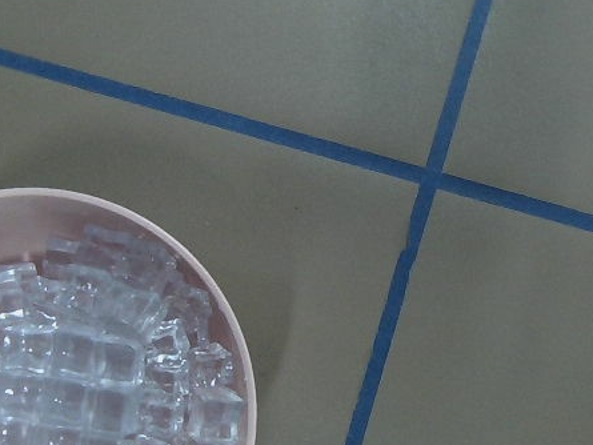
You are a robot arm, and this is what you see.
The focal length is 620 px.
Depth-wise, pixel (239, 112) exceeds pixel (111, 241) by 0.061 m.
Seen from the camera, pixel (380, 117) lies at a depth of 0.371 m.
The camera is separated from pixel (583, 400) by 0.352 m.
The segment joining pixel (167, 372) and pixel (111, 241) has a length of 0.072 m.
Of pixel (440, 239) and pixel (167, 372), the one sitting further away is pixel (440, 239).
